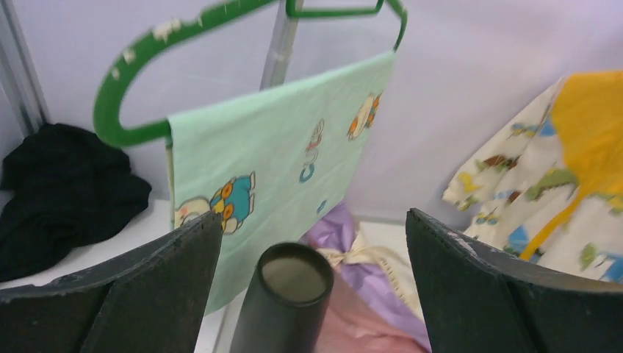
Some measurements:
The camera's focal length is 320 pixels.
the beige ribbon at column 364, row 254 left or right of hand: Right.
L/R of the black vase at column 289, row 293 w.r.t. gripper: Left.
approach-axis distance from the jaw tips to the beige ribbon at column 364, row 254: 0.16 m.
range to the black vase at column 289, row 293: 0.27 m.
